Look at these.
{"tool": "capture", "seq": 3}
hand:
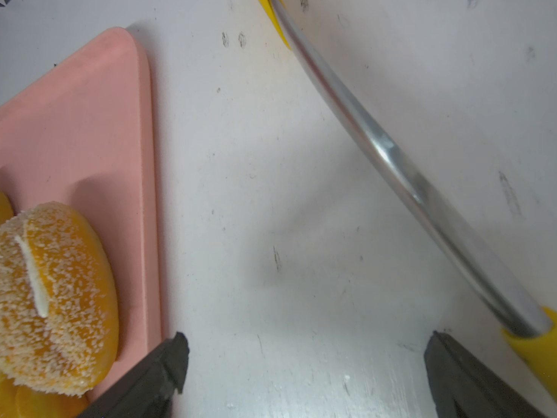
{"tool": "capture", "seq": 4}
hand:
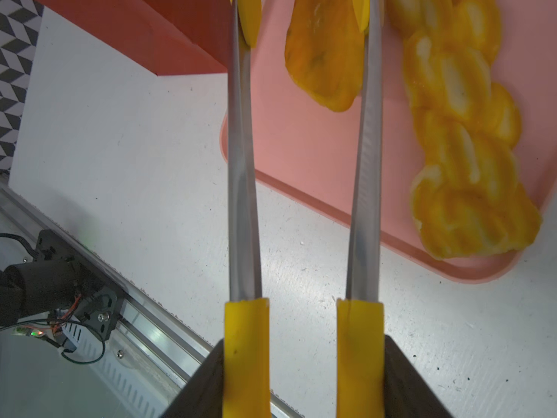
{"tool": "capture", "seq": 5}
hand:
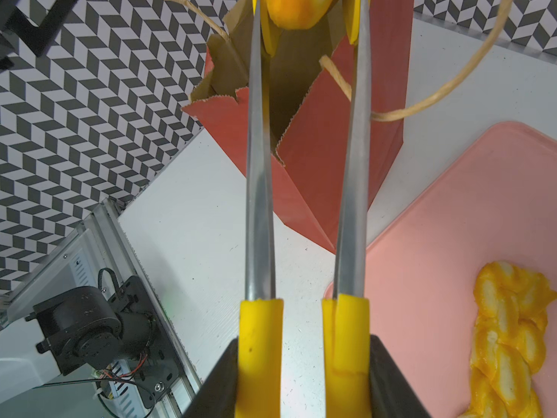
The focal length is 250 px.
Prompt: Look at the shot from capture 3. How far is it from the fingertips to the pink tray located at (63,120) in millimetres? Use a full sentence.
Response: The distance from the fingertips to the pink tray located at (63,120) is 252mm.

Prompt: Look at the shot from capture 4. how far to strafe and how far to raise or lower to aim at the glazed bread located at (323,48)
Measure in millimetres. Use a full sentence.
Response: Before approaching the glazed bread located at (323,48), the arm must first move 18mm right and 94mm up.

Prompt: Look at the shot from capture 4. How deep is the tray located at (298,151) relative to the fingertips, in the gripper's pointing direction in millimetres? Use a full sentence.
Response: The gripper's remaining advance to be level with the tray located at (298,151) is 165mm.

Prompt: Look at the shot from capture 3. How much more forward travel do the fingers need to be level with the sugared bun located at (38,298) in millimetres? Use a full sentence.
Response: Along the tool axis, the sugared bun located at (38,298) sits beyond the tool tip by 29mm.

